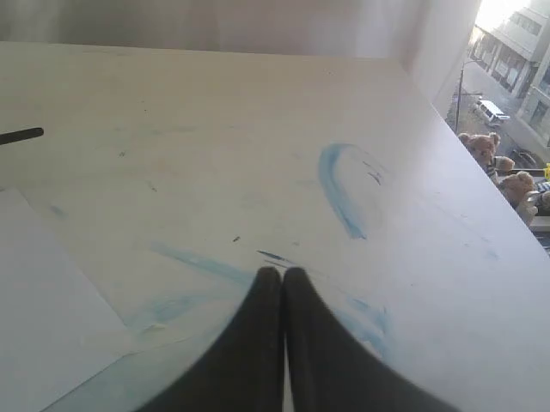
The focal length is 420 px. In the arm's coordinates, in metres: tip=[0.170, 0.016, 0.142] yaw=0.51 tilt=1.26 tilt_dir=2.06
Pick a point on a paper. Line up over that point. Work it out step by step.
Paper: pixel (43, 318)
Going straight down, the gripper lands: below the picture
Gap right in the picture ≈ -0.135 m
Gap up in the picture ≈ 0.089 m
Picture right, in the arm's axes = (cos(yaw), sin(yaw)) = (cos(0.51), sin(0.51)) = (0.873, 0.488)
Picture up, in the arm's axes = (-sin(yaw), cos(yaw)) = (-0.488, 0.873)
Move = gap right × picture right + gap up × picture up = -0.135 × (0.873, 0.488) + 0.089 × (-0.488, 0.873) = (-0.161, 0.012) m
New position = tip + move = (0.170, 0.016) + (-0.161, 0.012) = (0.009, 0.028) m
Distance to move = √((-0.161)² + 0.012²) = 0.161 m
Lined up to begin with (within 0.02 m)? 0.161 ≥ 0.02, so no
